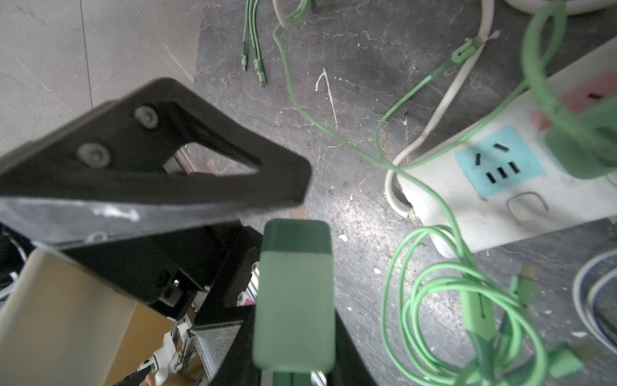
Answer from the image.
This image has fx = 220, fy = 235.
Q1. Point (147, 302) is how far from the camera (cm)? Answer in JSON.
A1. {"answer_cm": 10.5}

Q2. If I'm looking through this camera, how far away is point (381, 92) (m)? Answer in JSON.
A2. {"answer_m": 0.218}

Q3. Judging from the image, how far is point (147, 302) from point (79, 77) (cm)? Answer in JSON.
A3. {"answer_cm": 58.7}

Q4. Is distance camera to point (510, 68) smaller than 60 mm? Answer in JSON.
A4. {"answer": false}

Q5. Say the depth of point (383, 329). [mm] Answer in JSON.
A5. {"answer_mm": 238}

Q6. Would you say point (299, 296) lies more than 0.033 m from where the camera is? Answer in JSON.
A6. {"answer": true}

